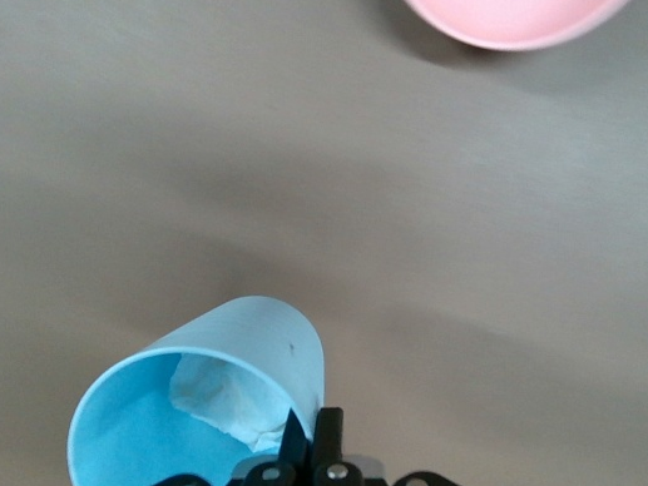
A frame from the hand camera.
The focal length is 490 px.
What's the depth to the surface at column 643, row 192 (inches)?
11.1 in.
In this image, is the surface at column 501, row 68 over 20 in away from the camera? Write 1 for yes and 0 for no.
0
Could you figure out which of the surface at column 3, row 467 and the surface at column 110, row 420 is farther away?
The surface at column 3, row 467.
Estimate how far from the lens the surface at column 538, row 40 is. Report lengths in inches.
9.3 in.
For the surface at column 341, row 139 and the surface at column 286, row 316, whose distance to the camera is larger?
The surface at column 341, row 139.
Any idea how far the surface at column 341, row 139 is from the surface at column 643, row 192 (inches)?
7.3 in.
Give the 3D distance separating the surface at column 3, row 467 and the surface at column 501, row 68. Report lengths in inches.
18.9 in.
